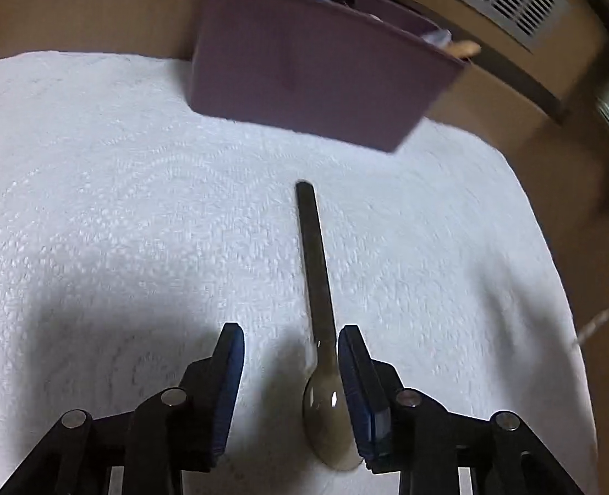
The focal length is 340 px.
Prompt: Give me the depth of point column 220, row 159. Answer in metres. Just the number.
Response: 0.206

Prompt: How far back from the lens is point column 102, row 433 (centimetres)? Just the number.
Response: 6.4

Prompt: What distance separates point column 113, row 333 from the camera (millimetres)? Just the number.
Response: 131

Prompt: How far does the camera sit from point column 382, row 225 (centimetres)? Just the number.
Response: 22.8

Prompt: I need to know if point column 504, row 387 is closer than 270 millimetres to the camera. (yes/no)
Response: Yes.

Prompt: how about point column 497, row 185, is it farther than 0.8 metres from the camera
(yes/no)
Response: No.

